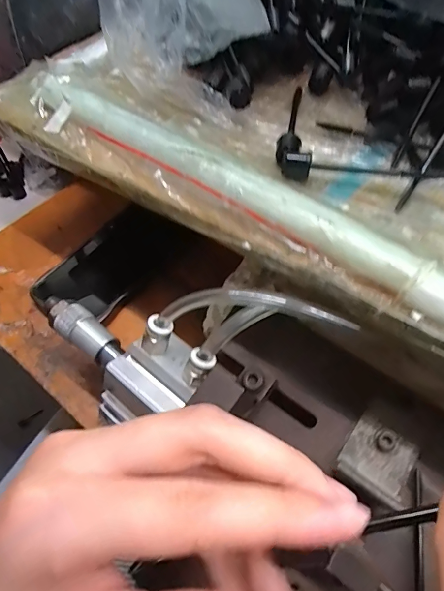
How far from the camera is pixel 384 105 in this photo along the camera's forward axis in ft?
0.817

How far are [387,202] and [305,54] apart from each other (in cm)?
15.0

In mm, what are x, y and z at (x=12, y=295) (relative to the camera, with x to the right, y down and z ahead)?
(-195, 0, 368)

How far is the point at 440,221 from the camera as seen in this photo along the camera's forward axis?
0.701 ft

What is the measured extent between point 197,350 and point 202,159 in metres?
0.108

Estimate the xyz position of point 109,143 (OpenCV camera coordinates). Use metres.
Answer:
(-0.074, -0.100, 0.260)

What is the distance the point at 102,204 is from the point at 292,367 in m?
0.270

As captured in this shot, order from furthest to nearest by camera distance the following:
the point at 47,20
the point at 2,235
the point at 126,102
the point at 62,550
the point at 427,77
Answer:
the point at 2,235 → the point at 47,20 → the point at 126,102 → the point at 427,77 → the point at 62,550

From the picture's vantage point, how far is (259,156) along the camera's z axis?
0.249 m

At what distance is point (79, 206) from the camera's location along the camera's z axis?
42.4 centimetres

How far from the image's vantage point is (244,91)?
25.2cm

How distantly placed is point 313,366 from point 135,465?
16.1cm

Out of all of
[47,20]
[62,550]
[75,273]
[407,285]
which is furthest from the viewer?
[75,273]

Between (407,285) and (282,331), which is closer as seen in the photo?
(407,285)

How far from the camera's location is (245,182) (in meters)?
0.214

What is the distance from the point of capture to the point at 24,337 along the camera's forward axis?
0.342 meters

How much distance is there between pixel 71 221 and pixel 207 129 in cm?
20.8

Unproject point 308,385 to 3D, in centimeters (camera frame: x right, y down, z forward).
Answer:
(5.5, 5.7, 25.1)

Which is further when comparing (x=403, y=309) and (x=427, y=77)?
(x=427, y=77)

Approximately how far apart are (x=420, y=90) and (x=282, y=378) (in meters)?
0.197

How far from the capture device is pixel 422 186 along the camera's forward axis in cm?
23.0

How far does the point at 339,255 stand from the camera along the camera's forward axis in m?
0.187

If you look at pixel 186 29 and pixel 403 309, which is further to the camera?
pixel 186 29
